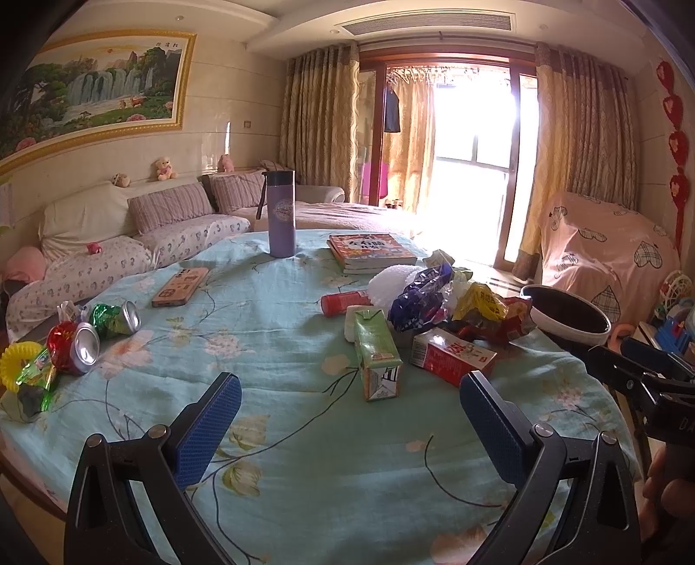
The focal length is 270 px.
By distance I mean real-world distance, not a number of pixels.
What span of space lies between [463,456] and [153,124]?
8.598ft

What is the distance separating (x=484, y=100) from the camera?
2.448m

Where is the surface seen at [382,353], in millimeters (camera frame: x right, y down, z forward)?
(27, 48, 227)

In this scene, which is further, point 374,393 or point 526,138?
point 526,138

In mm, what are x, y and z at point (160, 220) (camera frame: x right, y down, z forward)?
(-1377, -559, 1502)

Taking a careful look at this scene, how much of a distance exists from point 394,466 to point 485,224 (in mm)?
3499

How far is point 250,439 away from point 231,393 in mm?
122

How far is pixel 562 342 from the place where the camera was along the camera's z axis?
0.301 m

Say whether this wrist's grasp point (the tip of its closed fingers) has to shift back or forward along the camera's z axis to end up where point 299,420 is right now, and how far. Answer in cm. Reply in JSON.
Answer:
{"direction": "forward", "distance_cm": 7.6}

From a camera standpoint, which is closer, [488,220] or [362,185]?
[362,185]

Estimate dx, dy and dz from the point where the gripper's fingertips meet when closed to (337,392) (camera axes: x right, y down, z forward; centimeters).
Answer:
(-1.3, 5.3, 10.9)

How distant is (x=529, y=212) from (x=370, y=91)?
2101 millimetres

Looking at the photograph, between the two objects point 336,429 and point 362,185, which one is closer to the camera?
point 336,429

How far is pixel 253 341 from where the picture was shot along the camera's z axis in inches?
11.91

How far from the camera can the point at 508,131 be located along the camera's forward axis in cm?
245.1

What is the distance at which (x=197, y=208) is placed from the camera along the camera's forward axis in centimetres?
177.3

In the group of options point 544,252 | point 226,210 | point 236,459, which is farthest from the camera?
point 226,210

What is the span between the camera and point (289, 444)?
0.603 feet

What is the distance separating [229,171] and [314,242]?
7.193 feet

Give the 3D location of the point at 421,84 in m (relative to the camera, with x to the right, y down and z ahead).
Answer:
(0.954, -2.894, 2.679)

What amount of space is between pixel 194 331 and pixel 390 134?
3859 millimetres

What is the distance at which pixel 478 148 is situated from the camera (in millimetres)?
2884

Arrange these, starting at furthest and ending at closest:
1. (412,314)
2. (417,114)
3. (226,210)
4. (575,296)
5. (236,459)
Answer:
(417,114) > (226,210) > (575,296) > (412,314) > (236,459)

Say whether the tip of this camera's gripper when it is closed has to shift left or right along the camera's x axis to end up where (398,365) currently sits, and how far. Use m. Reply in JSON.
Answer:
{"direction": "right", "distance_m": 0.039}

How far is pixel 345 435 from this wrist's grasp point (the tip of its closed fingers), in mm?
100

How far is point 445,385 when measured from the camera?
0.809 feet

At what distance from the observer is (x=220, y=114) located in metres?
1.892
